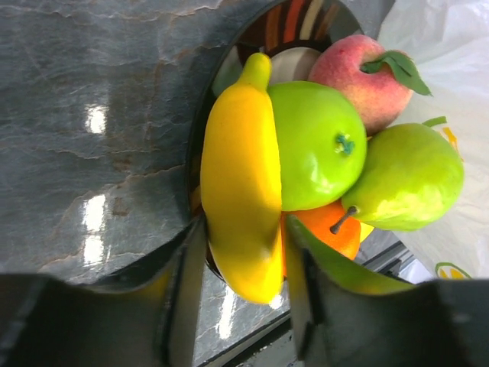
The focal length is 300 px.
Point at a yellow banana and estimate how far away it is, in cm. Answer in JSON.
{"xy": [240, 168], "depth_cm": 12.4}
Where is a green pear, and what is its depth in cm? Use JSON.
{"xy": [409, 183], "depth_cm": 17.2}
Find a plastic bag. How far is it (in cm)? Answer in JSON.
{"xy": [444, 34], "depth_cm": 26.0}
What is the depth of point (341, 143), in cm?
15.3
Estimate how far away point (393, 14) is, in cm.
29.9
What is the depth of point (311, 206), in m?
0.163
